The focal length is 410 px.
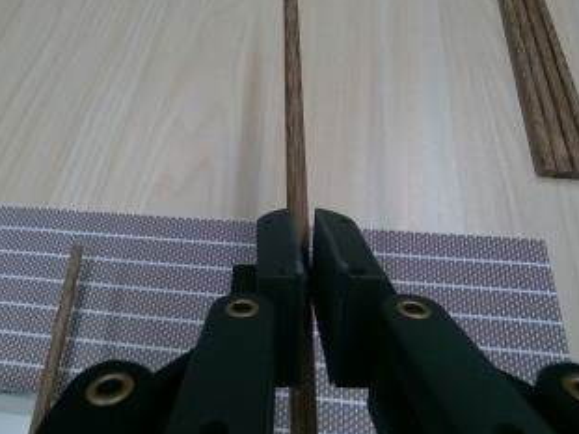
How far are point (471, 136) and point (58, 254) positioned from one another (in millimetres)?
220

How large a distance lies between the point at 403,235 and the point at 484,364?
0.447 feet

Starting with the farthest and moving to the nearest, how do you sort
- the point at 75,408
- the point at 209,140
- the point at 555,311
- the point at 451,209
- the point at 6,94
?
the point at 6,94
the point at 209,140
the point at 451,209
the point at 555,311
the point at 75,408

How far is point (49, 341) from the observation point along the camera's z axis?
0.571 feet

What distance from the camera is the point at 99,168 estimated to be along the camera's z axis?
21.6cm

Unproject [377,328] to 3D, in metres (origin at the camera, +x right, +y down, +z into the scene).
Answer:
(0.016, 0.020, 0.074)

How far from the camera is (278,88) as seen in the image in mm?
237

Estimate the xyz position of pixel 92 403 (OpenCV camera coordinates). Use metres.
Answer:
(-0.026, 0.025, 0.052)

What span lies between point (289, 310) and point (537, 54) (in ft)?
0.778

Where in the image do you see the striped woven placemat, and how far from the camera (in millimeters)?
[449, 282], 181 millimeters

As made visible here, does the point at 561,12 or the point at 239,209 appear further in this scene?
the point at 561,12

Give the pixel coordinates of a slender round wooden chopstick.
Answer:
(295,105)

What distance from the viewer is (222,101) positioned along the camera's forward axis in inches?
9.23

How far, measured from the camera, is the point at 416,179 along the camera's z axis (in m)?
0.206

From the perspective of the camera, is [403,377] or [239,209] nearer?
[403,377]

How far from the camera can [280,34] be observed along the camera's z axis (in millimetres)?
258

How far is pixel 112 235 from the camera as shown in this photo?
7.75 inches

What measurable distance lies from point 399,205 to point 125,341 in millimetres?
141

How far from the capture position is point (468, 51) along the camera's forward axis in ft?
0.805
